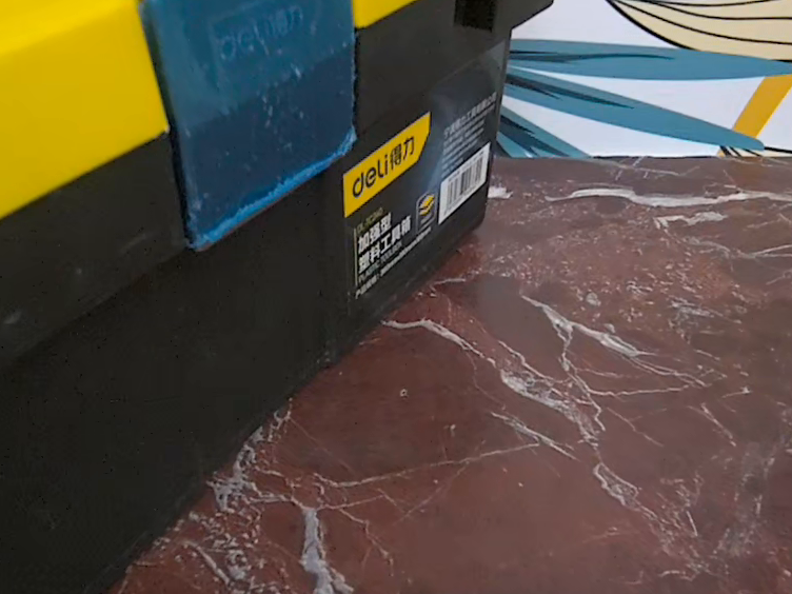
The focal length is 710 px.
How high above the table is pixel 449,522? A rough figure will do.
Approx. 0 centimetres.
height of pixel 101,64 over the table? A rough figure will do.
Approx. 15 centimetres.
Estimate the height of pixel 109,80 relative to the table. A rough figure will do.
Approx. 15 centimetres.
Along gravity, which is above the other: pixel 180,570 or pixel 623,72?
Pixel 623,72.
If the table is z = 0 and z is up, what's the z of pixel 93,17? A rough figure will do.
Approx. 16 centimetres.
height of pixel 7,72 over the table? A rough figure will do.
Approx. 15 centimetres.
